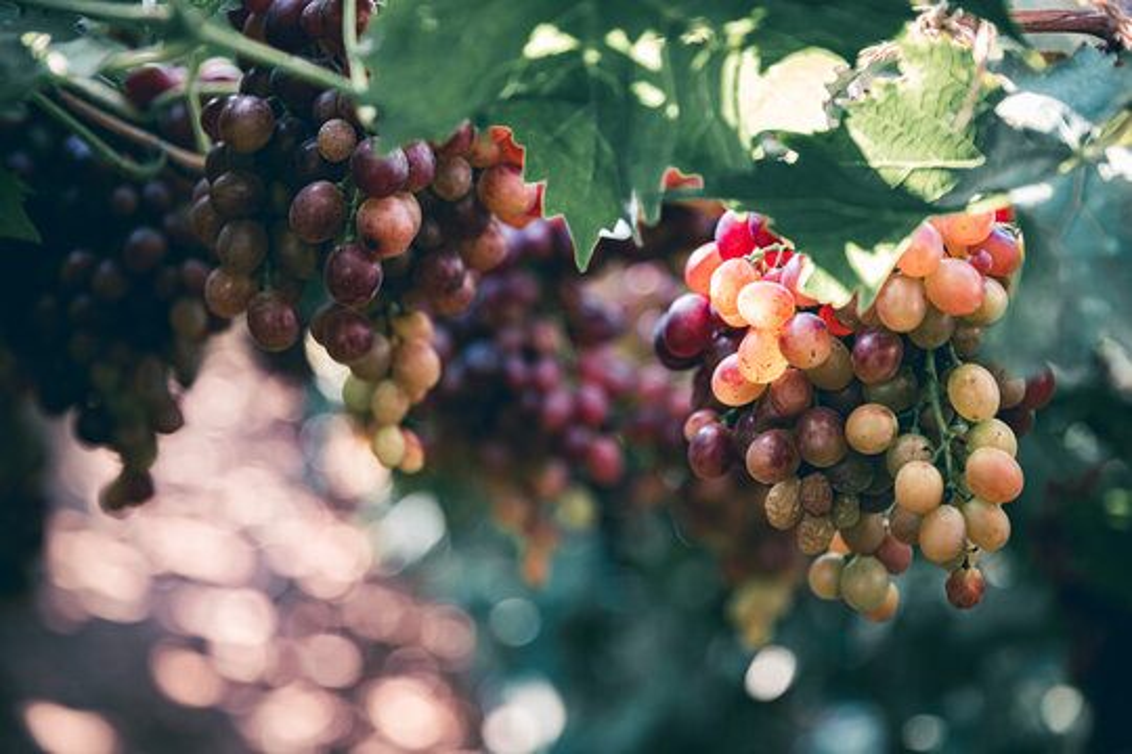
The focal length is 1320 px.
distance camera to the grape bunch at 860,401 (centimetres):
45
the grape leaf at 871,168 observed depth (centimetres):
43
depth reading for pixel 950,283 (centimetres):
42
pixel 124,434 distance to camera (centimetres):
58
range to pixel 42,172 (centimetres):
56
pixel 791,212 distance from viewpoint (centimetres):
43
